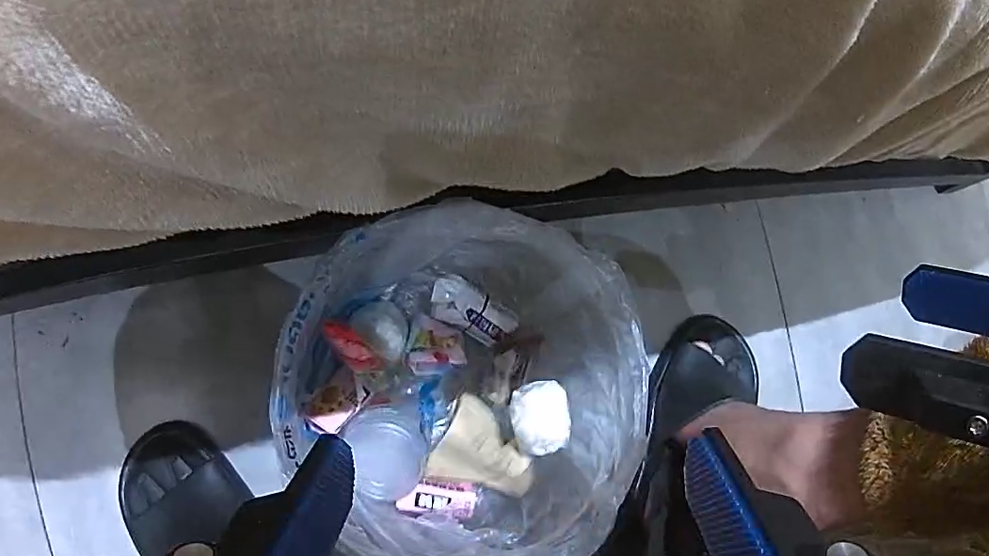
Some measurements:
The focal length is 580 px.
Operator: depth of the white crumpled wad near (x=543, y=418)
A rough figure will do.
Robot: About 18 inches.
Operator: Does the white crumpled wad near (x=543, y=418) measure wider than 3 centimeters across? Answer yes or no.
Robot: yes
